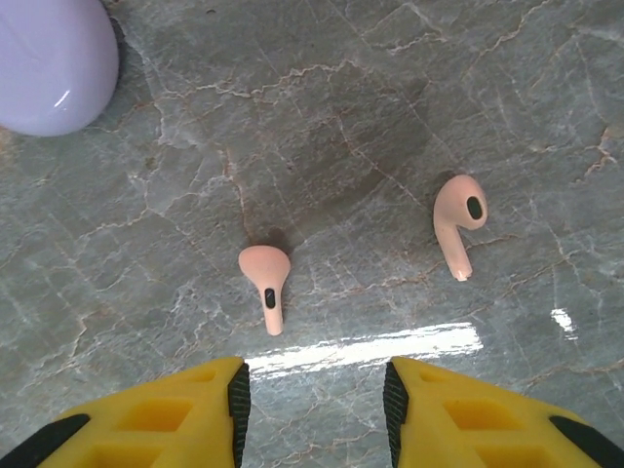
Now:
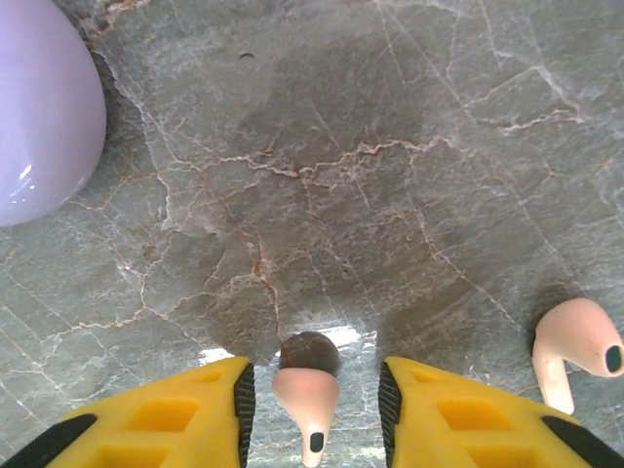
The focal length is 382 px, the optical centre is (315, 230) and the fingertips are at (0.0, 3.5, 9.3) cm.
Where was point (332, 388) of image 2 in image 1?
[284, 262]
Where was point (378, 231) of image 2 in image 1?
[310, 135]
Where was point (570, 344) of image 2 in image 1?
[451, 206]
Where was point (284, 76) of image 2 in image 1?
[236, 24]
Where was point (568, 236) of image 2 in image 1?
[450, 130]
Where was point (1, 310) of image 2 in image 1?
[47, 216]
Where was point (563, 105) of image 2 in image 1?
[430, 29]
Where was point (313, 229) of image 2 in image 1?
[264, 136]
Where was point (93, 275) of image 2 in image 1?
[111, 184]
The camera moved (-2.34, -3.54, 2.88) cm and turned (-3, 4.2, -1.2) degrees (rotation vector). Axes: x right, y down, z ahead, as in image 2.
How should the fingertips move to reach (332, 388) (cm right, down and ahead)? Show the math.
Match in image 1: (284, 262)
Lens distortion: small
Without the rotation = (284, 262) rotated by (3, -4.2, 1.2) degrees = (255, 241)
Shift in y = 241 - 388 = -147 px
Pixels from centre = 241 - 230 = 11 px
Depth = (focal length × move down - pixels from centre × move ahead) / shift = (382 × (-3.54) - 11 × 2.88) / (-147) = (-1352.28 - 31.68) / (-147) = -1383.96 / (-147) = 9.4 cm
Right of the camera = (x - centre x) × depth / focal length = (332 - 315) × 9.4 / 382 = 0.4 cm
Down from the camera = (y - centre y) × depth / focal length = (388 - 230) × 9.4 / 382 = 3.9 cm
Offset = (right, down, depth) - fingertips = (0.4, 3.9, 9.4) - (0.0, 3.5, 9.3) = (0.4, 0.4, 0.1) cm
If I closed now, would that point be between the fingertips? yes
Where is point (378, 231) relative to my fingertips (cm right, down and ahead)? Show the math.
Match in image 1: (310, 135)
Lens distortion: small
Without the rotation = (310, 135) rotated by (3, -4.2, 1.2) degrees = (284, 113)
Shift in y = 113 - 231 = -118 px
Pixels from centre = 113 - 230 = -117 px
Depth = (focal length × move down - pixels from centre × move ahead) / shift = (382 × (-3.54) - (-117) × 2.88) / (-118) = (-1352.28 - (-336.96)) / (-118) = -1015.32 / (-118) = 8.6 cm
Right of the camera = (x - centre x) × depth / focal length = (378 - 315) × 8.6 / 382 = 1.4 cm
Down from the camera = (y - centre y) × depth / focal length = (231 - 230) × 8.6 / 382 = 0.0 cm
Offset = (right, down, depth) - fingertips = (1.4, 0.0, 8.6) - (0.0, 3.5, 9.3) = (1.4, -3.5, -0.7) cm
If I closed now, would that point be between the fingertips? no
